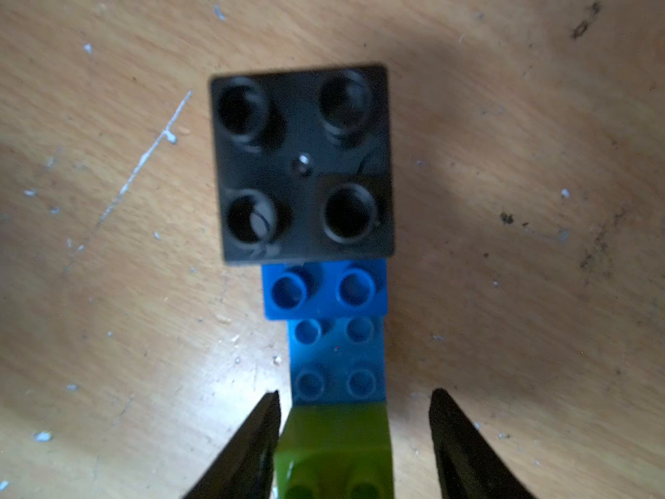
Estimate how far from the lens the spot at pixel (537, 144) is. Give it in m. 0.099 metres.
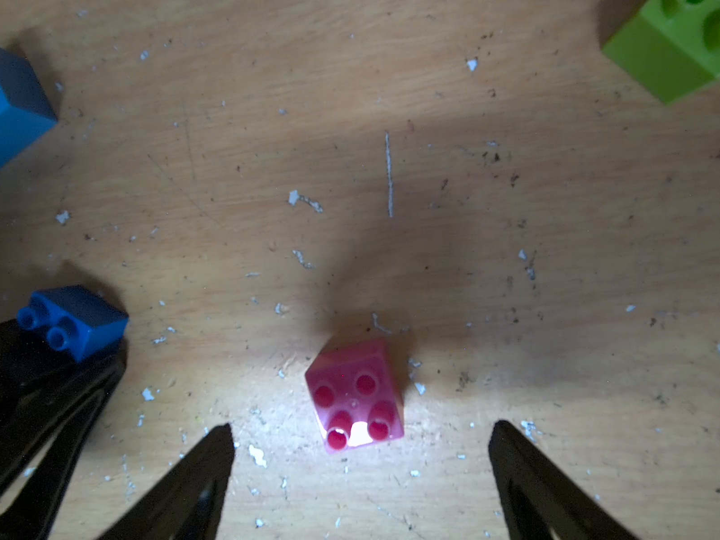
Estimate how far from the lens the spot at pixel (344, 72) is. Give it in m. 0.125 metres.
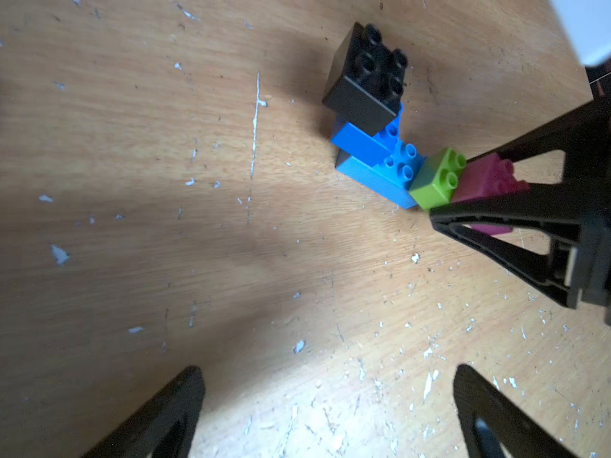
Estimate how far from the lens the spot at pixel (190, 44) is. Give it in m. 0.140 metres.
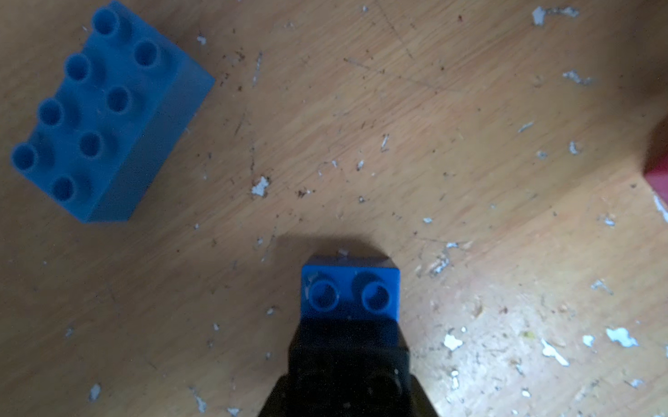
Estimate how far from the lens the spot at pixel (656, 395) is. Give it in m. 0.106 metres.
